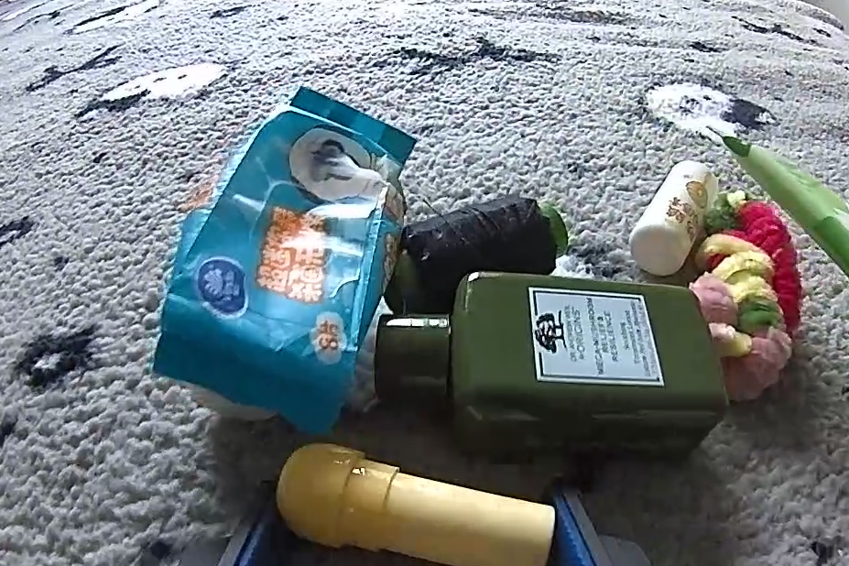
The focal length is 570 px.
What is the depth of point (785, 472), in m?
0.120
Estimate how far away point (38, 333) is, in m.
0.151
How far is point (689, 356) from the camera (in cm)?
11.9
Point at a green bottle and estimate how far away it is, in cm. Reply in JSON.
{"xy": [561, 364], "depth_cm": 11.6}
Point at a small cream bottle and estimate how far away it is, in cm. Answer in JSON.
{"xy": [673, 218], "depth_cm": 16.1}
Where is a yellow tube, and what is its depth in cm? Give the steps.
Position in the image: (416, 516)
Endpoints: (277, 481), (549, 554)
Size in the image = sqrt((549 - 277)^2 + (554 - 481)^2) = 282 px
True size ≈ 5.4 cm
Distance = focal length * true size / size in the image = 570 * 5.4 / 282 = 10.9 cm
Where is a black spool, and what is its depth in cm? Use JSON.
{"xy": [480, 238], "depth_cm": 14.2}
